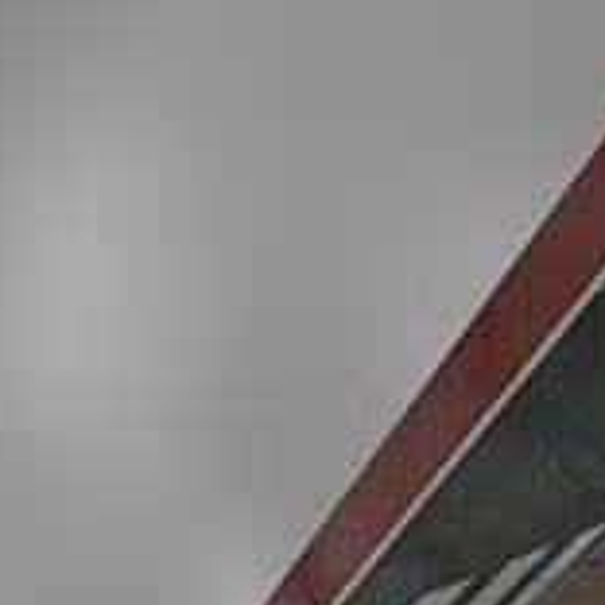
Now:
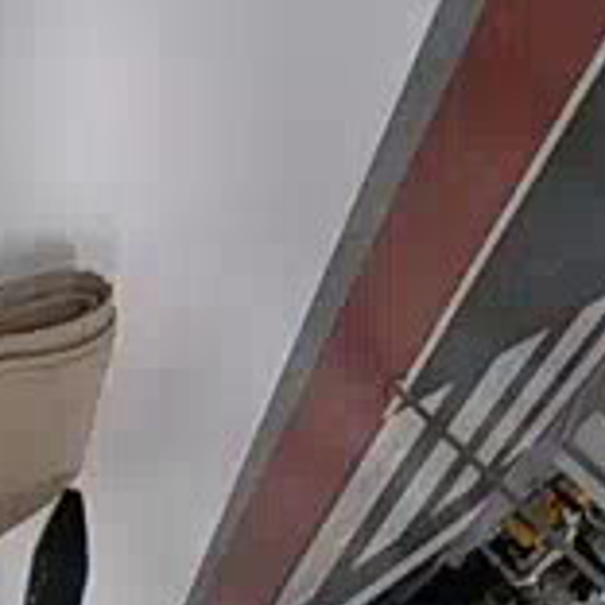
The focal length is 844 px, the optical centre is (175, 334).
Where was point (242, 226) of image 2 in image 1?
[222, 541]
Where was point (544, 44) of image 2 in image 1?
[502, 322]
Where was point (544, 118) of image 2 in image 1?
[494, 385]
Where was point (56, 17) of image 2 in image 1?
[115, 399]
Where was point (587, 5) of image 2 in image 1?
[544, 296]
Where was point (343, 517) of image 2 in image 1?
out of view
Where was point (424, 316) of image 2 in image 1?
[357, 548]
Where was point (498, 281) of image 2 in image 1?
[432, 525]
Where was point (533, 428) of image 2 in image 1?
out of view
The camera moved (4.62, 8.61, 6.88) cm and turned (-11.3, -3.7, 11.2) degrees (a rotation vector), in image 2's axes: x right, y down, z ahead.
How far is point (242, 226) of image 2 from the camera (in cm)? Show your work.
Match in image 1: (222, 541)
Lens distortion: small
Without the rotation = (222, 541) rotated by (11.3, 3.7, -11.2) degrees = (297, 354)
Disparity in y = 354 - 226 = 128 px
Pixels from centre = 354 - 334 = 20 px
Depth = (focal length × move down - pixels from centre × move ahead) / disparity = (844 × 8.61 - 20 × 6.88) / 128 = (7266.84 - 137.6) / 128 = 7129.24 / 128 = 55.7 cm
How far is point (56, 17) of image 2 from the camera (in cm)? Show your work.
Match in image 1: (115, 399)
Lens distortion: small
Without the rotation = (115, 399) rotated by (11.3, 3.7, -11.2) degrees = (167, 238)
Disparity in y = 238 - 17 = 221 px
Pixels from centre = 238 - 334 = -96 px
Depth = (focal length × move down - pixels from centre × move ahead) / disparity = (844 × 8.61 - (-96) × 6.88) / 221 = (7266.84 - (-660.48)) / 221 = 7927.32 / 221 = 35.9 cm
